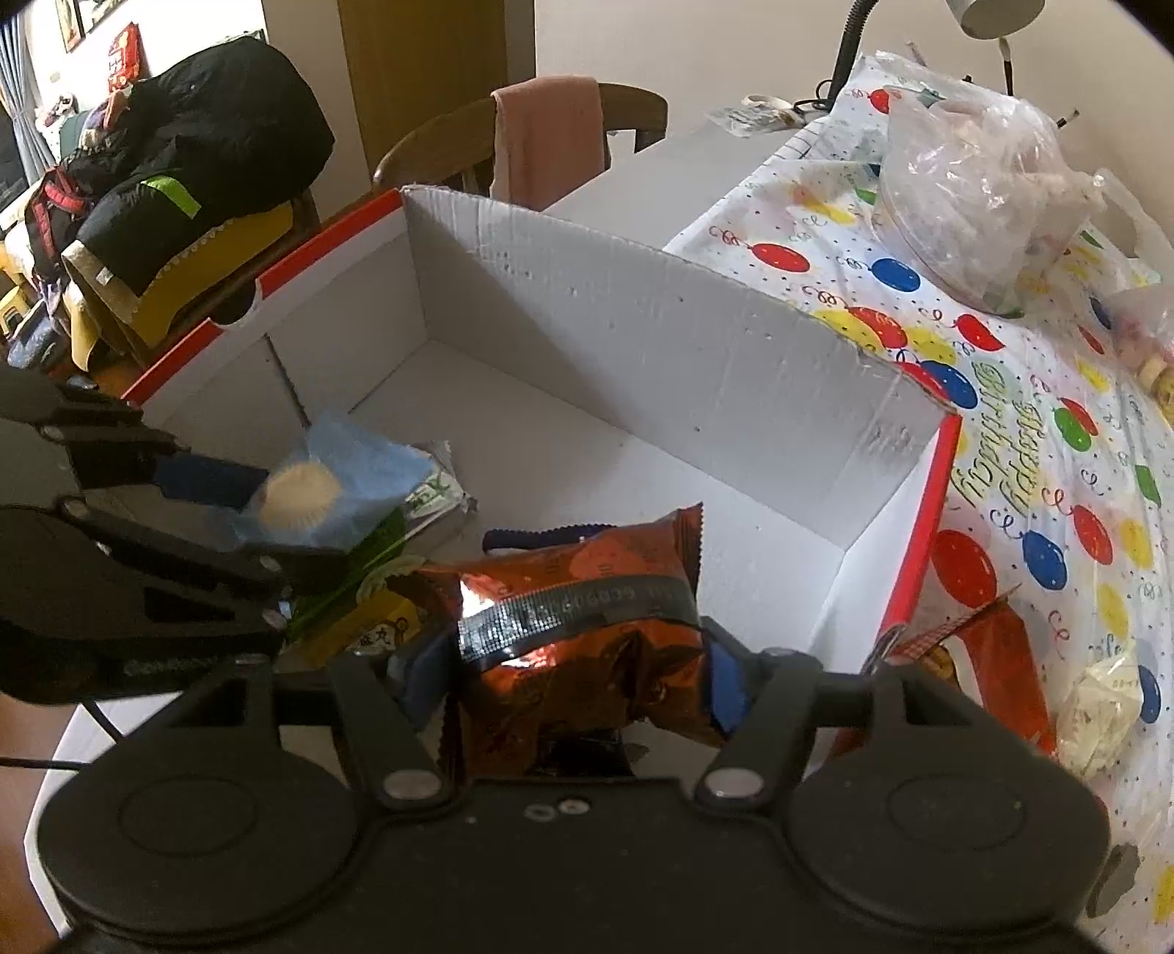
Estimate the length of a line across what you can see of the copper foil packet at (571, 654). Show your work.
Actual span ≈ 5.0 cm
Edge pixels: (467, 677), (700, 626)
Span in the image = sqrt((700 - 467)^2 + (677 - 626)^2) = 239 px
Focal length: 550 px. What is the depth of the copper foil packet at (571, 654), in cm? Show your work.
Distance = focal length * actual span / span in the image = 550 * 5.0 / 239 = 11.5 cm
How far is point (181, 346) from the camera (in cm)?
16.8
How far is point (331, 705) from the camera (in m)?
0.078
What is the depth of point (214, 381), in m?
0.190
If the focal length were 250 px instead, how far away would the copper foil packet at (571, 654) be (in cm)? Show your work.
Distance = focal length * actual span / span in the image = 250 * 5.0 / 239 = 5.2 cm
